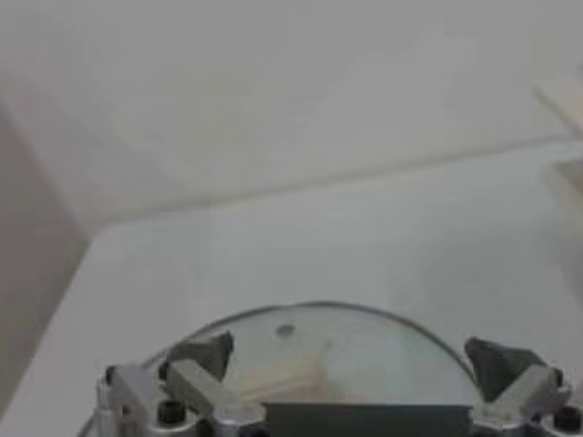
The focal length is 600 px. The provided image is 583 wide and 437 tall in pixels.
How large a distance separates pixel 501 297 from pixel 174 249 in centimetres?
32.4

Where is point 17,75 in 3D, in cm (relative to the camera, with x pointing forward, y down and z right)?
(63.0, -14.7, -28.1)

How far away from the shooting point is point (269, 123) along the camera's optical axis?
2.130ft

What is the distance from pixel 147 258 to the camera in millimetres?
617

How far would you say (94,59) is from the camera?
62.0cm

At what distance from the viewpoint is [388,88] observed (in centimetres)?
62.8

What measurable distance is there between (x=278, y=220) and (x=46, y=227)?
28.9 centimetres

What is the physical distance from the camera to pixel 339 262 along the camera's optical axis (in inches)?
21.42

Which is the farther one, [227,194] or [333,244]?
[227,194]

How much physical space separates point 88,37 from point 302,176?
0.263m

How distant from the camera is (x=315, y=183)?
26.71 inches

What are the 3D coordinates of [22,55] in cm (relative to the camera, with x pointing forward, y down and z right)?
(61.9, -16.5, -27.1)

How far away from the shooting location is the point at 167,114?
0.647 m

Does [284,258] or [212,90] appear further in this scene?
[212,90]

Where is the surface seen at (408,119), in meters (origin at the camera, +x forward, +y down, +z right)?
(0.645, -0.108, 0.128)

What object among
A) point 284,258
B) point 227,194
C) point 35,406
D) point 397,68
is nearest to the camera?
point 35,406

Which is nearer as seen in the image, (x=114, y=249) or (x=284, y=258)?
(x=284, y=258)

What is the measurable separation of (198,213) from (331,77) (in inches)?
8.16

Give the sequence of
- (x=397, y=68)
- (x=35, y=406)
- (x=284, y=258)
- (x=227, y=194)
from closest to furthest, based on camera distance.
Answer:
(x=35, y=406) < (x=284, y=258) < (x=397, y=68) < (x=227, y=194)

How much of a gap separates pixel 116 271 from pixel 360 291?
0.836 feet

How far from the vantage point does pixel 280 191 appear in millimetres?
683

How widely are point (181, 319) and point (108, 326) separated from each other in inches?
2.65

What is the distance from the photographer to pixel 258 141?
26.00 inches
